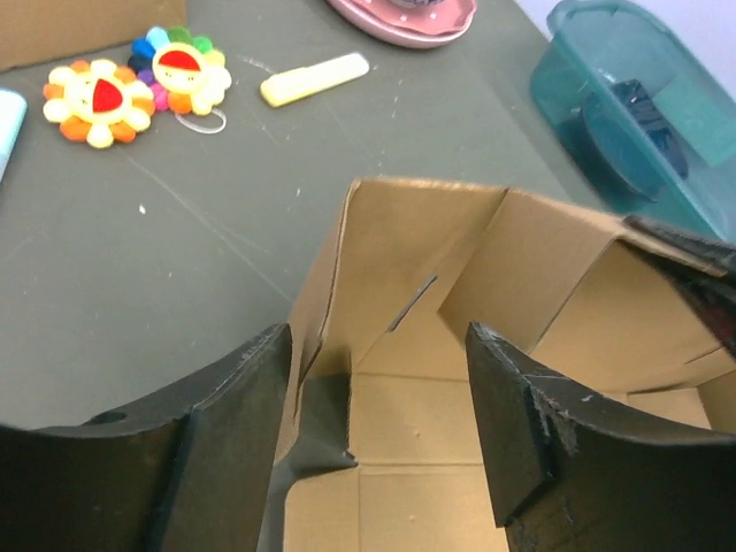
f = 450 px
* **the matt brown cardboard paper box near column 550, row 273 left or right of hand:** Right
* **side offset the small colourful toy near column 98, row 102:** Left: 19.1 centimetres
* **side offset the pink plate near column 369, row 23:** Left: 0.9 centimetres
